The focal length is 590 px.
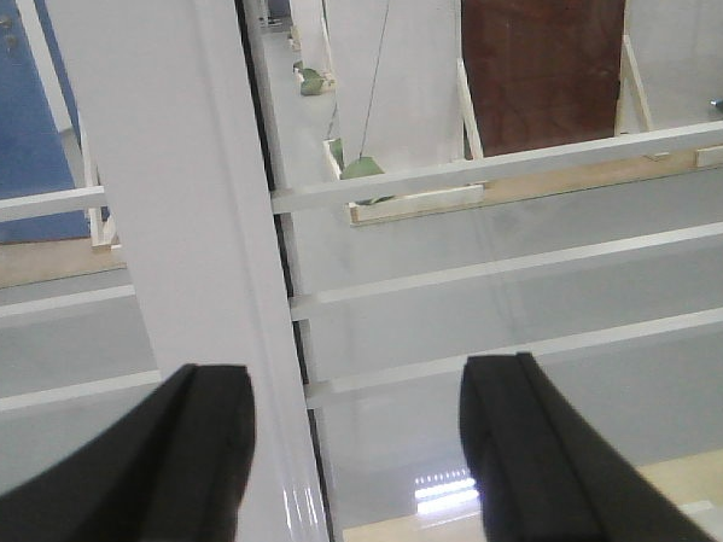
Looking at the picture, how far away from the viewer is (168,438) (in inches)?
3.66

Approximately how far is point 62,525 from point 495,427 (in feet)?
0.19

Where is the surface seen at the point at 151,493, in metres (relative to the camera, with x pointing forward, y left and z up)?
(0.084, 0.029, -0.030)

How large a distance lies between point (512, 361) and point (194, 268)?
225mm

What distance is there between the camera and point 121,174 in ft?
1.01

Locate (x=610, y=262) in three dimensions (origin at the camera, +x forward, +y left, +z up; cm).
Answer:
(36.0, -14.7, 0.5)

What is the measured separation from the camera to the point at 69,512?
7.0 centimetres

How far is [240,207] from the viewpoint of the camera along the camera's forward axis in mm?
312

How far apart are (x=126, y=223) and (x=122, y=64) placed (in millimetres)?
85

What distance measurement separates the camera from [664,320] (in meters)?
0.39

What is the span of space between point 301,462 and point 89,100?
0.787 ft

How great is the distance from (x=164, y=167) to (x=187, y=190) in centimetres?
1.6

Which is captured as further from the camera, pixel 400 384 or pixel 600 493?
pixel 400 384

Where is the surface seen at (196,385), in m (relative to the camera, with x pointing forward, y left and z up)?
(0.105, 0.029, -0.020)

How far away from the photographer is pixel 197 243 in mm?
302

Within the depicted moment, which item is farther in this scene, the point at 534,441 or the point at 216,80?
the point at 216,80

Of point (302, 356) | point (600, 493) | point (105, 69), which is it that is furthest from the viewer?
point (302, 356)

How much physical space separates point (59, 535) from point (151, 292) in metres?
0.25

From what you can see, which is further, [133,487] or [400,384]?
[400,384]

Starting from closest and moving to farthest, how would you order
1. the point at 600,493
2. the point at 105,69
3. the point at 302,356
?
1. the point at 600,493
2. the point at 105,69
3. the point at 302,356

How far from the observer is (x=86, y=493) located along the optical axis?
75 millimetres

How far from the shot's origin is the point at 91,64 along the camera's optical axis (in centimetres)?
28.3

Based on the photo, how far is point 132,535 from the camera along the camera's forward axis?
0.260 feet
